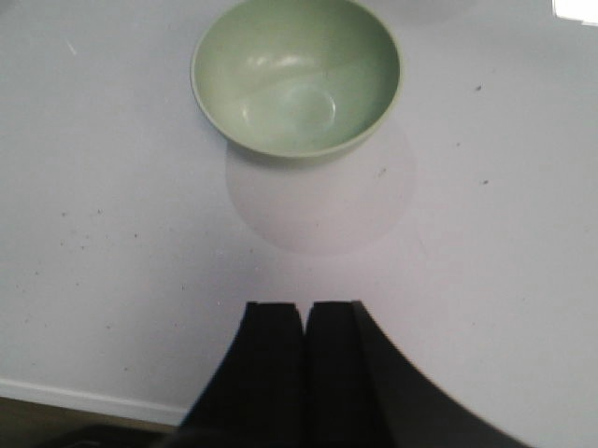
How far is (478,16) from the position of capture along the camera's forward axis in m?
0.379

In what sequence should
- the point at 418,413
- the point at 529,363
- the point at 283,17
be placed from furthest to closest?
the point at 283,17, the point at 529,363, the point at 418,413

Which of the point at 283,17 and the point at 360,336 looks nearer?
the point at 360,336

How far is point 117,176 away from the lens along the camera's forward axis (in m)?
0.328

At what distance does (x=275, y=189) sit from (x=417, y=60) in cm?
15.6

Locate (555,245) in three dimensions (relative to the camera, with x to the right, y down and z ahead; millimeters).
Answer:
(171, 21, 305)

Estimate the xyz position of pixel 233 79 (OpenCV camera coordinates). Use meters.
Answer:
(-0.048, -0.101, 0.350)

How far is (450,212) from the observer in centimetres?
31.5

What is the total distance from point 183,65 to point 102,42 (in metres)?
0.071

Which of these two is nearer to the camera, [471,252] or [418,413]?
[418,413]

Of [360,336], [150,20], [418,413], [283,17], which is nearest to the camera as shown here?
[418,413]

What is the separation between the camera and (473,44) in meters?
0.368

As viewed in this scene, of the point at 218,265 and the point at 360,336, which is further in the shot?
the point at 218,265

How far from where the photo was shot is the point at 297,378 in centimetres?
8.3

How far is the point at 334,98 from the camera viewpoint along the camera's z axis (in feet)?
1.146

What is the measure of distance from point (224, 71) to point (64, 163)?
0.437 ft

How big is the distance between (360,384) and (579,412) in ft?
0.830

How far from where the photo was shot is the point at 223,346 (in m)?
0.285

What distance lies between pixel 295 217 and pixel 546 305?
168 mm

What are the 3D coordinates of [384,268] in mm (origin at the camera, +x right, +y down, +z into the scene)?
(58, 36, 302)

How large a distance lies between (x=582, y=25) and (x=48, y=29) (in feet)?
1.420

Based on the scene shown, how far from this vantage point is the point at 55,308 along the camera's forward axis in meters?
0.296

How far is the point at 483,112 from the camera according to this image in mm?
344
